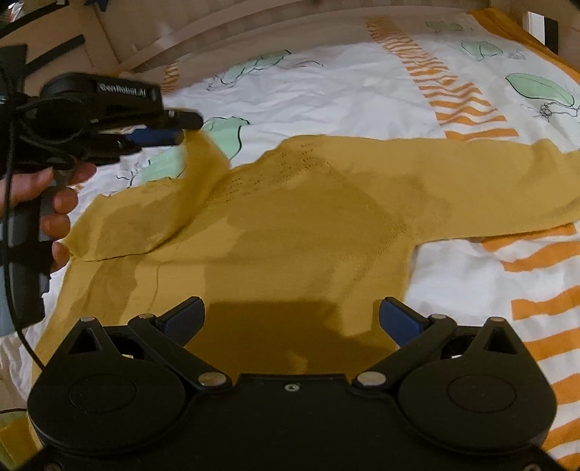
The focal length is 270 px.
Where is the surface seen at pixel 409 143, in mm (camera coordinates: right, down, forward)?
(118, -97, 243)

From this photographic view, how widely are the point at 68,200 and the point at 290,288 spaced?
17.4 cm

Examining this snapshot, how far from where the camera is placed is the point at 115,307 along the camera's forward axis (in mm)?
212

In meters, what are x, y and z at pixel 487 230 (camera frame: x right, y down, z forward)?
(0.137, -0.006, 0.154)

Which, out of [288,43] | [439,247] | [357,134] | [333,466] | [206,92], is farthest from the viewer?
[288,43]

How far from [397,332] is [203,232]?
0.19 m

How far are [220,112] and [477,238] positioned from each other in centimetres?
49.3

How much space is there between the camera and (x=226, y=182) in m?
0.28

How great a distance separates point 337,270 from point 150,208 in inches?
10.13

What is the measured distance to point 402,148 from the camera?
9.43 inches

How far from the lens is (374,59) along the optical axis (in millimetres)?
430

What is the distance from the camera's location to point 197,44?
2.988 feet

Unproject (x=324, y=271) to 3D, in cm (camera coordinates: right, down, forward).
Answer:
(2.1, 2.1, 17.4)

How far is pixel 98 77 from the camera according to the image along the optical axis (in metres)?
0.10

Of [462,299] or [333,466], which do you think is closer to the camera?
[333,466]

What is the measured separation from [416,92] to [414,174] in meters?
0.20

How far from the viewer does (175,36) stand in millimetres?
855

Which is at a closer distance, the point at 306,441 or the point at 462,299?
the point at 306,441

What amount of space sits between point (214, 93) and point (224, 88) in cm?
2.7

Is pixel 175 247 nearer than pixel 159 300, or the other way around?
pixel 159 300

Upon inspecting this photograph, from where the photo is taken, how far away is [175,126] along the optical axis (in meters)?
0.18

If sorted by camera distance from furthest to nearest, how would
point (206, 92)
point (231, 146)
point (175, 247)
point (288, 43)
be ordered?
point (288, 43) → point (206, 92) → point (231, 146) → point (175, 247)

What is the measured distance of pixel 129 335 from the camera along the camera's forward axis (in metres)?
0.07
